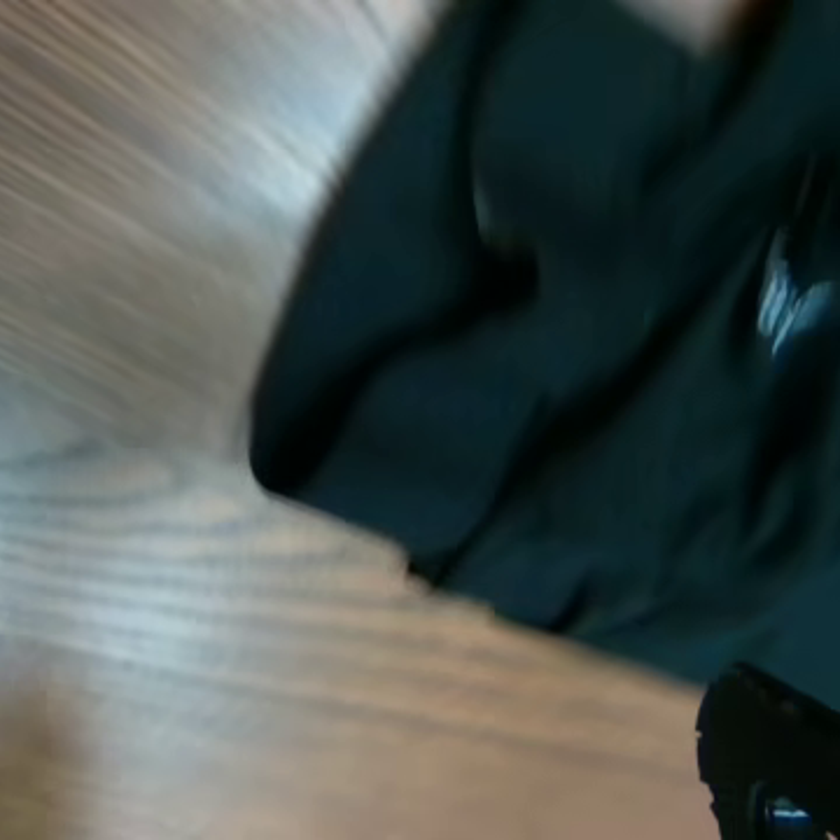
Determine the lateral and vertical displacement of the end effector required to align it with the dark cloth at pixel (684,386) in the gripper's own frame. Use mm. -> Right 109mm, down 25mm
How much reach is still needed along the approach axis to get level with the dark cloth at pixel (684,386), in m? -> 0.155m
